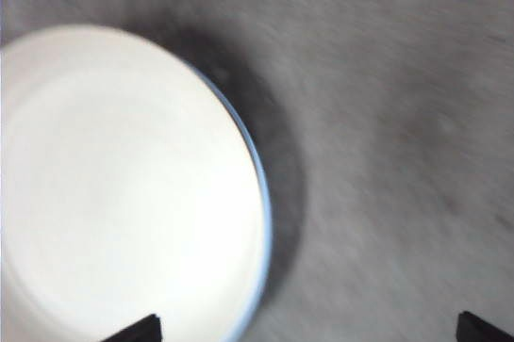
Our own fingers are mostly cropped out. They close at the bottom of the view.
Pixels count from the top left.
* **end effector to the blue plate at x=265, y=227 axial:** 10.1 cm
* **the white plate at x=124, y=208 sideways distance from gripper:** 10.9 cm left
* **TCP lateral offset to the blue plate at x=265, y=227:** 2.3 cm left
* **the white plate at x=124, y=208 range from camera:** 25.1 cm
